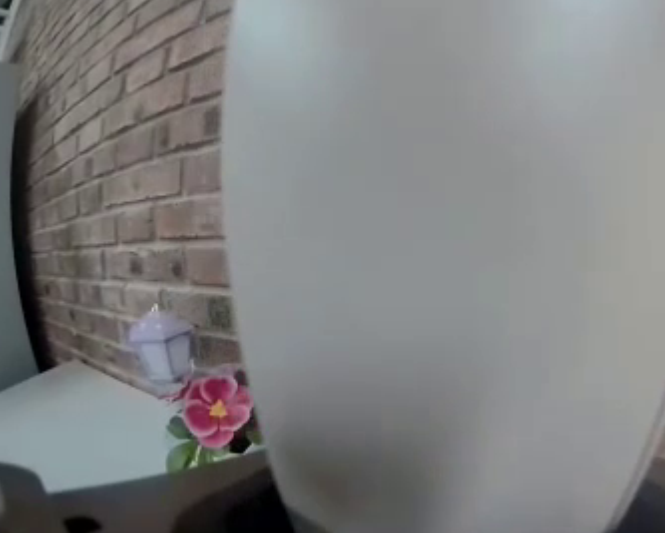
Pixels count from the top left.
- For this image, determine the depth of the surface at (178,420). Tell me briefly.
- Estimated at 27.6 cm.
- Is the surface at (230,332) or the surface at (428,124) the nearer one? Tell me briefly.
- Looks like the surface at (428,124).
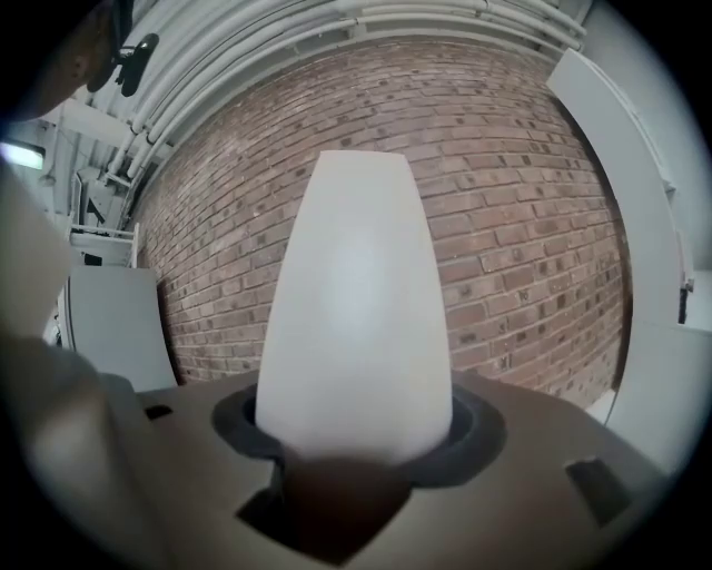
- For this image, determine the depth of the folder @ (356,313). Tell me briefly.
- Estimated at 6.6 cm.
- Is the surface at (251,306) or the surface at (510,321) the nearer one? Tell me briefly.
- Looks like the surface at (510,321).
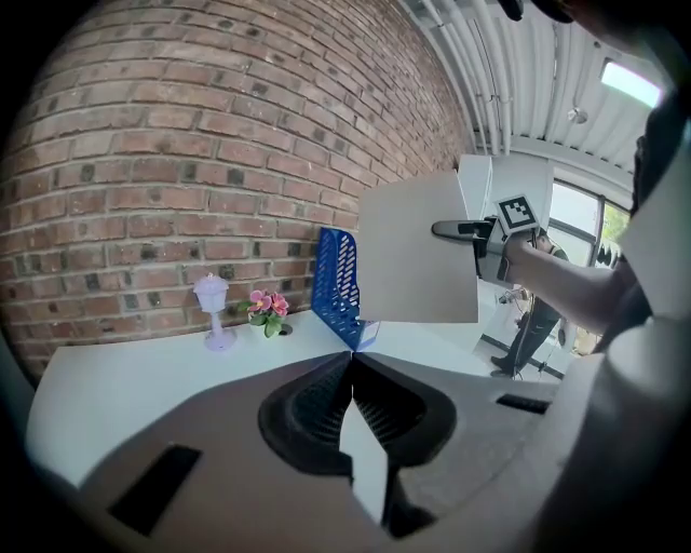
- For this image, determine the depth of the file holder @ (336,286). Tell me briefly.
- Estimated at 48.7 cm.
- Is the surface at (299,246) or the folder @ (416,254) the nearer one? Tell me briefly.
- Looks like the folder @ (416,254).
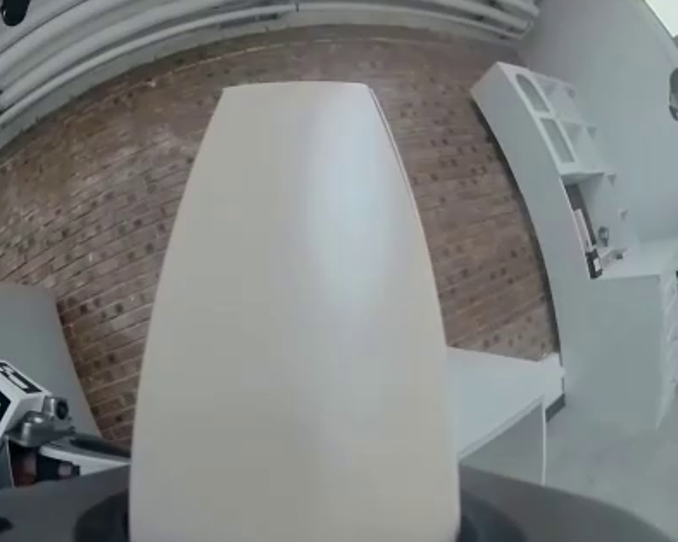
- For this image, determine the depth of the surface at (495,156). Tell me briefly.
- Estimated at 140.7 cm.
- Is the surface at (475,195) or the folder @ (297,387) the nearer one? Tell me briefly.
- Looks like the folder @ (297,387).
